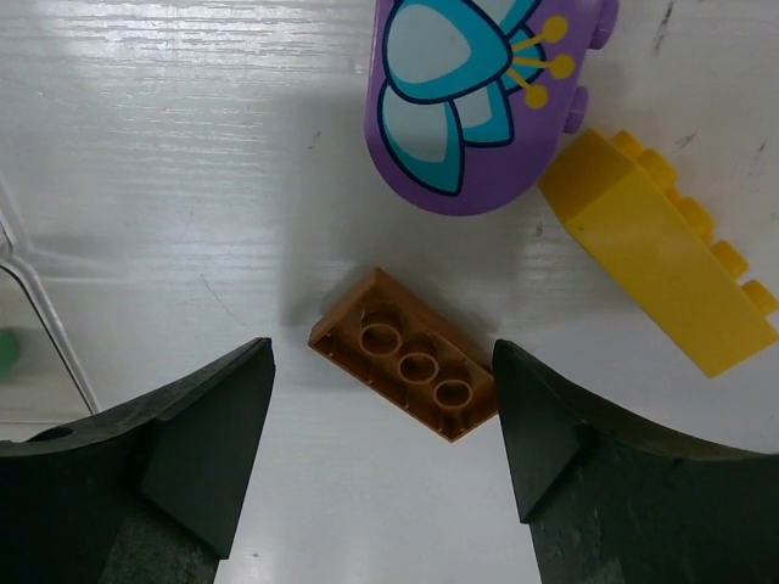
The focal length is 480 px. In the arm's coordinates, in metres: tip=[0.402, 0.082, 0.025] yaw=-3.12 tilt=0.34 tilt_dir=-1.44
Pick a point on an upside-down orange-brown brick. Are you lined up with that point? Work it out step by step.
Upside-down orange-brown brick: at (408, 371)
Going straight down, the gripper lands at: (381, 349)
Gap right in the image ≈ 0.009 m
Gap up in the image ≈ -0.009 m
Image right, in the arm's axes = (cos(yaw), sin(yaw)) = (cos(-3.12), sin(-3.12)) = (-1.000, -0.022)
Image up, in the arm's axes = (-sin(yaw), cos(yaw)) = (0.022, -1.000)
Move = gap right * image right + gap up * image up = 0.009 * (-1.000, -0.022) + (-0.009) * (0.022, -1.000) = (-0.009, 0.009) m
Target = tip + move = (0.402, 0.082) + (-0.009, 0.009) = (0.393, 0.091) m
Distance to move = sqrt((-0.009)^2 + 0.009^2) = 0.013 m
Lined up (within 0.02 m)? 0.013 < 0.02, so yes
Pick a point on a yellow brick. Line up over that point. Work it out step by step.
Yellow brick: at (662, 267)
Going straight down, the gripper lands at: (381, 349)
Gap right in the image ≈ 0.067 m
Gap up in the image ≈ 0.042 m
Image right, in the arm's axes = (cos(yaw), sin(yaw)) = (cos(-3.12), sin(-3.12)) = (-1.000, -0.022)
Image up, in the arm's axes = (-sin(yaw), cos(yaw)) = (0.022, -1.000)
Move = gap right * image right + gap up * image up = 0.067 * (-1.000, -0.022) + 0.042 * (0.022, -1.000) = (-0.066, -0.043) m
Target = tip + move = (0.402, 0.082) + (-0.066, -0.043) = (0.336, 0.039) m
Distance to move = sqrt((-0.066)^2 + (-0.043)^2) = 0.079 m
Lined up already (within 0.02 m)? 0.079 >= 0.02, so no
